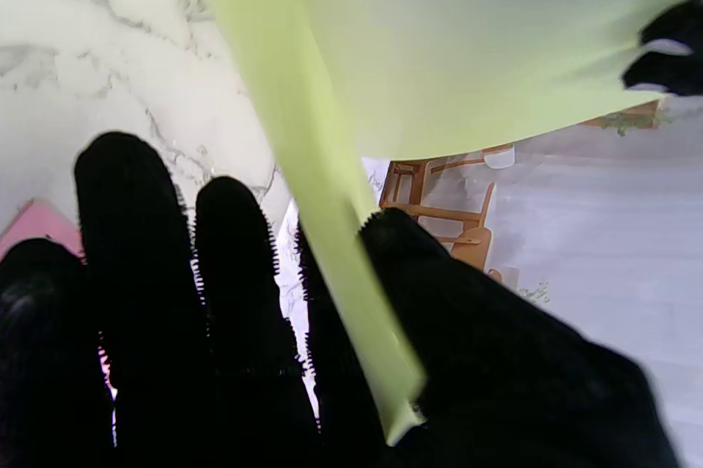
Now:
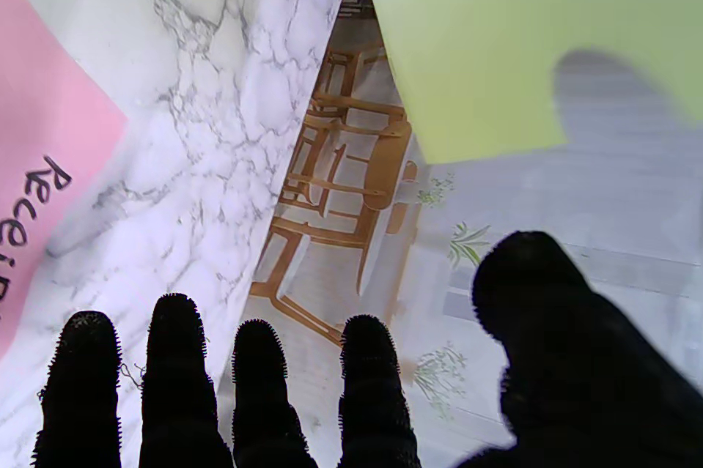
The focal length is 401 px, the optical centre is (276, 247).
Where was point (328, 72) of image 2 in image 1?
[394, 183]
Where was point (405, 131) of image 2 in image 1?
[484, 238]
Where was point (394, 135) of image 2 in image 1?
[471, 242]
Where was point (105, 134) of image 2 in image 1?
hidden
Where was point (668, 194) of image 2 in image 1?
out of view
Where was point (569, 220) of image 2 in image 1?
out of view
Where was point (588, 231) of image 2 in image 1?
out of view
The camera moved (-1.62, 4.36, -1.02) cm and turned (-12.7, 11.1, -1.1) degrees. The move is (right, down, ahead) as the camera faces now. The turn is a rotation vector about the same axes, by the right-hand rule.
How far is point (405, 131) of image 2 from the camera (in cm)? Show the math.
Match in image 1: (484, 238)
Lens distortion: small
Corrected for the turn = (484, 238) rotated by (12.7, -11.1, 1.1) degrees = (398, 154)
Parallax in y = 154 - 131 = 23 px
Pixels from centre = 154 - 247 = -93 px
Depth = (focal length * move down - pixels from centre * move ahead) / parallax = (401 * 4.36 - (-93) * (-1.02)) / 23 = (1748.36 - 94.86) / 23 = 1653.5 / 23 = 71.9 cm
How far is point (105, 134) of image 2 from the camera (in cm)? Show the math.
Match in image 1: hidden, so can't triangulate
Estimated depth: about 18.5 cm
